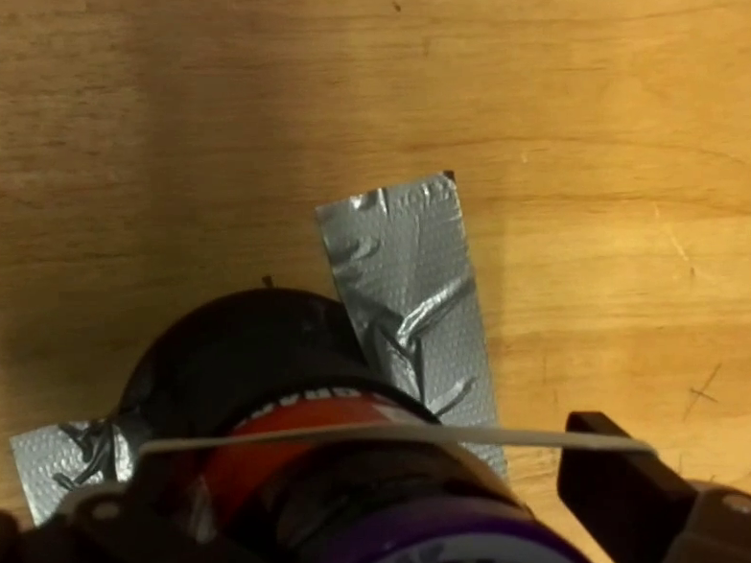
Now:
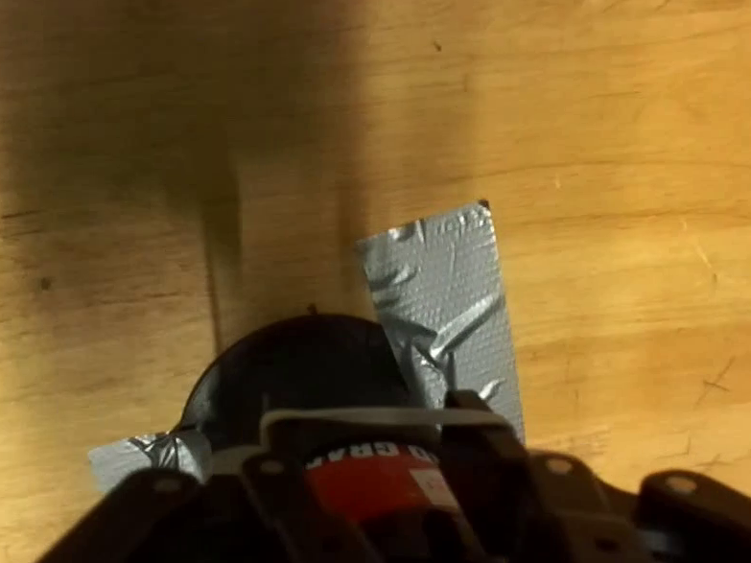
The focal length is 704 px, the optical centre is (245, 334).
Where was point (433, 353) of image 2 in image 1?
[399, 339]
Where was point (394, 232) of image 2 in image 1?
[355, 200]
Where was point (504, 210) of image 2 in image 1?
[471, 184]
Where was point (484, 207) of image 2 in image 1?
[450, 179]
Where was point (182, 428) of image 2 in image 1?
[121, 411]
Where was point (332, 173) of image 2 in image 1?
[289, 131]
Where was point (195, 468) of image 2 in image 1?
[128, 463]
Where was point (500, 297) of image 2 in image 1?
[468, 280]
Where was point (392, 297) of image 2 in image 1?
[354, 273]
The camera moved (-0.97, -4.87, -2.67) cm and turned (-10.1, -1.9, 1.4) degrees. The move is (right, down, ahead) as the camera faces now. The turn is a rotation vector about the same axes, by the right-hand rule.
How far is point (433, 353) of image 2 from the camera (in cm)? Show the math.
In image 1: (399, 339)
Lens distortion: small
With the camera's turn undone = (399, 339) rotated by (10.1, 1.9, -1.4) degrees = (425, 209)
Shift in y = 209 - 353 = -144 px
Pixels from centre = 209 - 334 = -125 px
Depth = (focal length × move down - pixels from centre × move ahead) / shift = (704 × (-4.87) - (-125) × (-2.67)) / (-144) = (-3428.48 - 333.75) / (-144) = -3762.23 / (-144) = 26.1 cm
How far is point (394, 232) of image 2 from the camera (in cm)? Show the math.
In image 1: (355, 200)
Lens distortion: small
With the camera's turn undone = (355, 200) rotated by (10.1, 1.9, -1.4) degrees = (380, 61)
Shift in y = 61 - 232 = -171 px
Pixels from centre = 61 - 334 = -273 px
Depth = (focal length × move down - pixels from centre × move ahead) / shift = (704 × (-4.87) - (-273) × (-2.67)) / (-171) = (-3428.48 - 728.91) / (-171) = -4157.39 / (-171) = 24.3 cm
